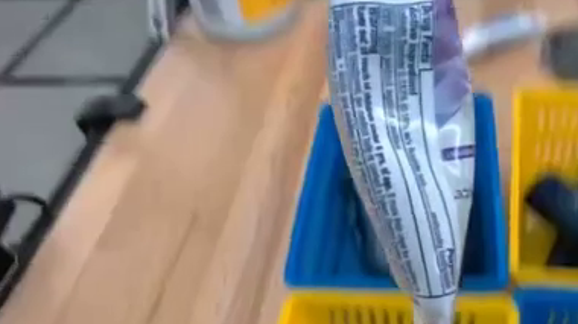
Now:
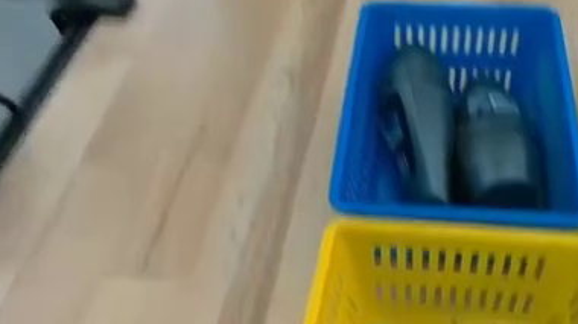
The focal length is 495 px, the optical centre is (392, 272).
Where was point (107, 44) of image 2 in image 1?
[120, 144]
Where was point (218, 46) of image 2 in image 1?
[212, 140]
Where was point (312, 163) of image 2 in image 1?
[288, 239]
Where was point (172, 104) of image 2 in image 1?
[172, 193]
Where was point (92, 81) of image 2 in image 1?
[107, 177]
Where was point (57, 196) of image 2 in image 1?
[74, 280]
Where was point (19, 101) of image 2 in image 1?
[48, 198]
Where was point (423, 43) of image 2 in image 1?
hidden
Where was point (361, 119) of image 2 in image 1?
[320, 203]
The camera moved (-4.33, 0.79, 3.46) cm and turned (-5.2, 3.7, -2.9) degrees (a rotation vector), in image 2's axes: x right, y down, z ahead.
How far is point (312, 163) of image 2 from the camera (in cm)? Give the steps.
Match in image 1: (288, 239)
Lens distortion: small
Corrected for the turn = (288, 239) rotated by (5.2, -3.7, 2.9) degrees = (256, 186)
Disparity in x = 256 - 312 = -56 px
Pixels from centre = 256 - 392 = -136 px
Depth = (focal length × move right - pixels from centre × move ahead) / disparity = (495 × (-4.33) - (-136) × 3.46) / (-56) = (-2143.35 - (-470.56)) / (-56) = -1672.79 / (-56) = 29.9 cm
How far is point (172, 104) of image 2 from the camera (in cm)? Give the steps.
Match in image 1: (172, 193)
Lens distortion: small
Corrected for the turn = (172, 193) rotated by (5.2, -3.7, 2.9) degrees = (133, 130)
Disparity in x = 133 - 172 = -39 px
Pixels from centre = 133 - 392 = -259 px
Depth = (focal length × move right - pixels from centre × move ahead) / disparity = (495 × (-4.33) - (-259) × 3.46) / (-39) = (-2143.35 - (-896.14)) / (-39) = -1247.21 / (-39) = 32.0 cm
